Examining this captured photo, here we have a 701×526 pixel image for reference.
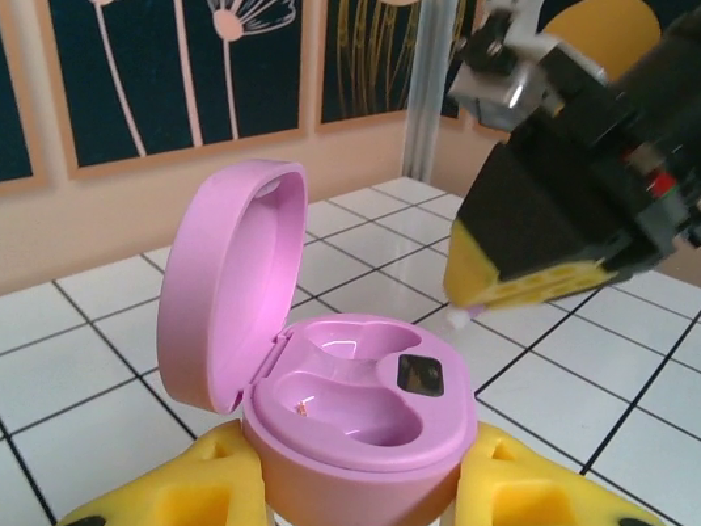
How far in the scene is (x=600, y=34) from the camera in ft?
2.322

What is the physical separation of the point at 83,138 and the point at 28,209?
0.090 metres

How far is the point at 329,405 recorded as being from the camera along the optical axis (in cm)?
9.0

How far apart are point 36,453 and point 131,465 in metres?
0.069

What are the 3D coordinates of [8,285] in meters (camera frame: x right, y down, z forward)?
(-0.353, 0.023, 0.524)

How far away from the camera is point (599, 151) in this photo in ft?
0.590

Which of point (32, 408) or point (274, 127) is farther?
point (274, 127)

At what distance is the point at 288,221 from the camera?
0.117 meters

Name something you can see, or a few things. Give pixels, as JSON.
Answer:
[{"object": "case", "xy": [358, 434]}, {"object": "lid", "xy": [224, 299]}]

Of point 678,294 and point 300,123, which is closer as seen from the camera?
point 678,294

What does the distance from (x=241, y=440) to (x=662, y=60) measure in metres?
0.199

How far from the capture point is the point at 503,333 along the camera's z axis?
52.8 cm

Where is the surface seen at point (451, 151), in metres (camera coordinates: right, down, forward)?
(0.177, -0.196, 0.918)

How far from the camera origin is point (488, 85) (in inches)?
9.68

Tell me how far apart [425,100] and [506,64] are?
0.693 meters

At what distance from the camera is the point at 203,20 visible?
1.895 feet

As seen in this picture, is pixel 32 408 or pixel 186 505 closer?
pixel 186 505

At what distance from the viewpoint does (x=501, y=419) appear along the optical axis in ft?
1.391
